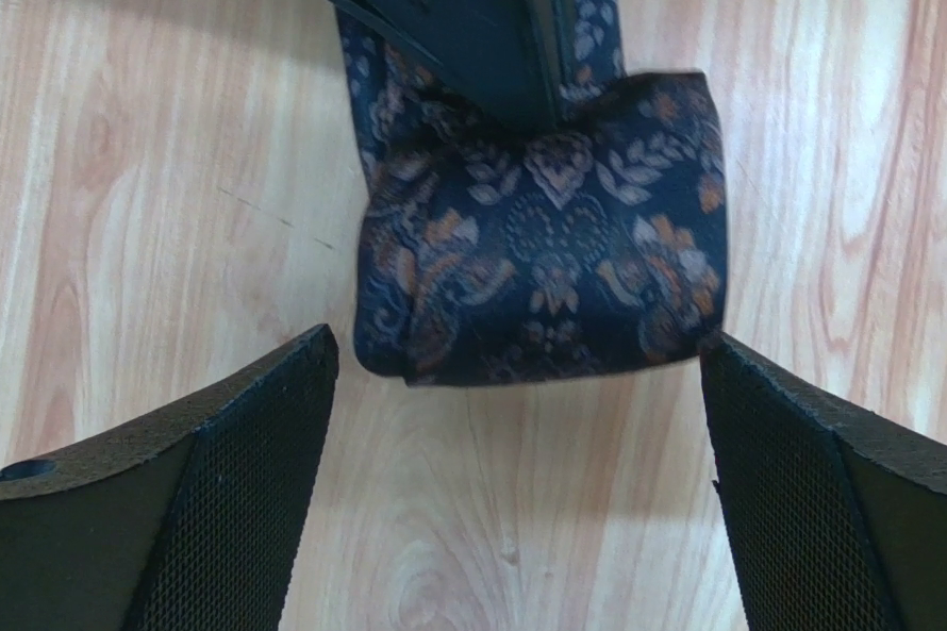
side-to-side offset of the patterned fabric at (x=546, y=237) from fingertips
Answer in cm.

right by 0.5

